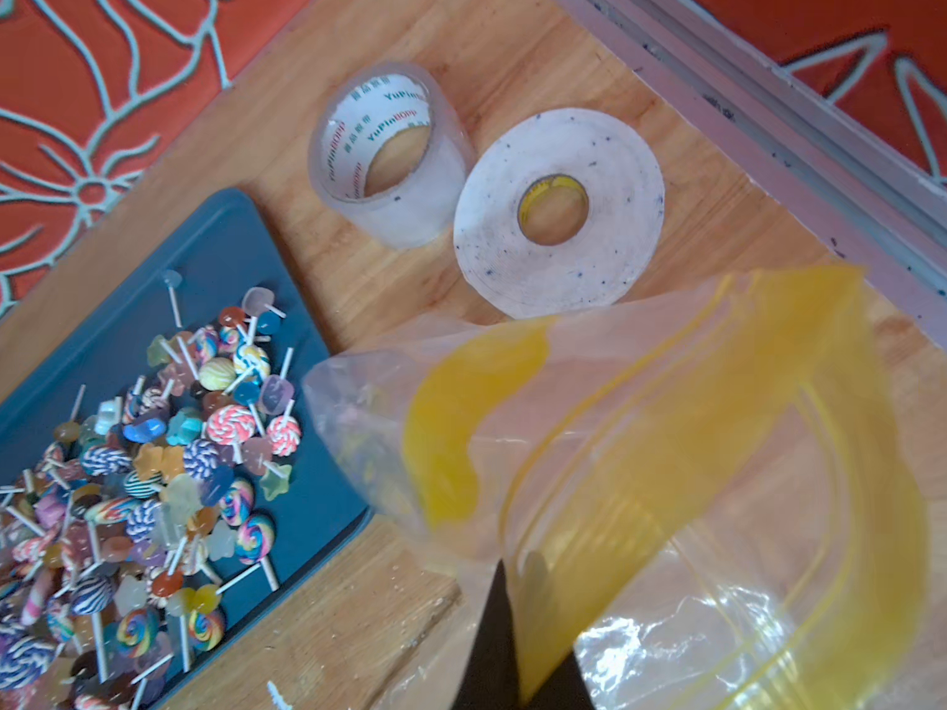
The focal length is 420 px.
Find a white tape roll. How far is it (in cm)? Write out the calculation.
Location: (559, 210)
Opposite edges: (454, 229), (664, 193)
Size in the image = √((664 - 454)² + (229 - 193)²) = 213 px
Real size ≈ 12.3 cm
Depth = focal length · real size / size in the image = 420 · 12.3 / 213 = 24.3 cm
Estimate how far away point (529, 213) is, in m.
0.255
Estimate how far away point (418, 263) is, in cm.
27.1
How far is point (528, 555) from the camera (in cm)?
9.2
